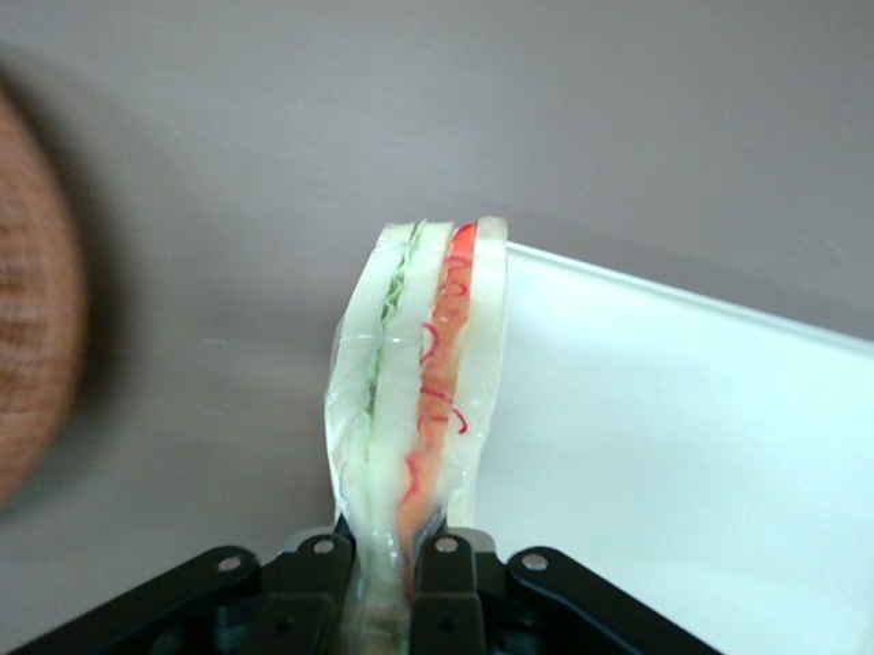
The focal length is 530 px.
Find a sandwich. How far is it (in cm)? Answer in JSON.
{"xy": [417, 382], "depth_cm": 15.0}
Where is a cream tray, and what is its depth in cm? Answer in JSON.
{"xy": [683, 450], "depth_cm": 32.5}
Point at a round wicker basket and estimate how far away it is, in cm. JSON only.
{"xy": [34, 341], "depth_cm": 24.4}
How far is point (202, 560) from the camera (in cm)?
10.9
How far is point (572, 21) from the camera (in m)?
0.283
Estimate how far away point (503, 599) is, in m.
0.106
